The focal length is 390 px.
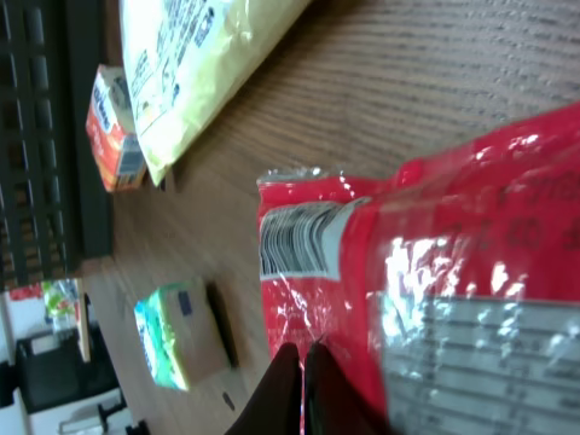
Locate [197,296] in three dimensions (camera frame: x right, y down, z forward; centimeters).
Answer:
(-4.7, 4.1, 20.4)

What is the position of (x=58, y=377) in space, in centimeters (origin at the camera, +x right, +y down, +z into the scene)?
(-127.8, 88.6, 219.4)

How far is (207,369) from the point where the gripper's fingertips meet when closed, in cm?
11.7

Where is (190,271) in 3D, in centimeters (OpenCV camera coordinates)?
(-6.0, 3.3, 23.9)

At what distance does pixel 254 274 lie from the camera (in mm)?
171

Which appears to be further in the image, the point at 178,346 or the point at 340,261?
the point at 178,346

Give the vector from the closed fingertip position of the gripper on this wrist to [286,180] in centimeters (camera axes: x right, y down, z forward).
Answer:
(-0.4, -4.6, 3.1)

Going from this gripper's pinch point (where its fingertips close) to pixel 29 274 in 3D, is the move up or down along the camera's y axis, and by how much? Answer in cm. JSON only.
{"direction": "down", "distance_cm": 2.5}

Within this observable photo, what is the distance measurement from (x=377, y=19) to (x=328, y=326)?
0.252ft

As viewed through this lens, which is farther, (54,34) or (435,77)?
(54,34)

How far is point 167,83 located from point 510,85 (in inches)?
5.45

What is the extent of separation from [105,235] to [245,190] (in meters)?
0.327

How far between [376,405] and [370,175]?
0.196 ft

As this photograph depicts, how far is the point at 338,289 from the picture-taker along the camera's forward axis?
0.080 meters

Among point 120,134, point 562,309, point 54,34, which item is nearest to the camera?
point 562,309

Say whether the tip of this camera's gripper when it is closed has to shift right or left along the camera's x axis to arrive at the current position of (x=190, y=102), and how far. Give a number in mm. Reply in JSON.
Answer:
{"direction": "left", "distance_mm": 43}

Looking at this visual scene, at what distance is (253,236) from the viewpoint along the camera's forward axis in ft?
0.550

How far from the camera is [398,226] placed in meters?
0.069

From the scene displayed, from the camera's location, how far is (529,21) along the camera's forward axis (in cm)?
7.0

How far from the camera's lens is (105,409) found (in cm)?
244.6

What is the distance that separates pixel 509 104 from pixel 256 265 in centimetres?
11.7

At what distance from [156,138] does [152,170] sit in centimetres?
2.8

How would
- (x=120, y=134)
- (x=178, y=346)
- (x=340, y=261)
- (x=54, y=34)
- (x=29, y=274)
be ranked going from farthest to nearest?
(x=29, y=274) > (x=54, y=34) > (x=120, y=134) > (x=178, y=346) > (x=340, y=261)

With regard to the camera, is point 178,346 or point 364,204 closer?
point 364,204

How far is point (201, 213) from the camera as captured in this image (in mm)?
212

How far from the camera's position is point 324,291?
0.278ft

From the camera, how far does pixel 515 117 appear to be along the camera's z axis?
2.92 inches
